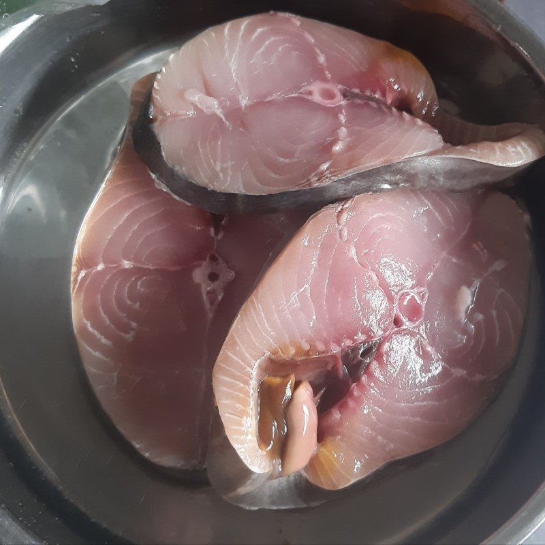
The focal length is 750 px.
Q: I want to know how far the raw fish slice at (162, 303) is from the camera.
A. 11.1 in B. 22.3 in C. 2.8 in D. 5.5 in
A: A. 11.1 in
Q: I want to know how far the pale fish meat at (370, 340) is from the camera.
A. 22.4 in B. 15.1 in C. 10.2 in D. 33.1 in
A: C. 10.2 in
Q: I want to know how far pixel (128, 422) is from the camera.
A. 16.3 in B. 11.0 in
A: B. 11.0 in
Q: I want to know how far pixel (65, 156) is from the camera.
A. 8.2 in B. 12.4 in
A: B. 12.4 in
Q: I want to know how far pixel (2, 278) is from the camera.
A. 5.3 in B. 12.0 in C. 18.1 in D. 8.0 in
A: B. 12.0 in
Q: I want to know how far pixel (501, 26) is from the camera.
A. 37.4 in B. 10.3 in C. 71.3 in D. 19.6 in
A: B. 10.3 in
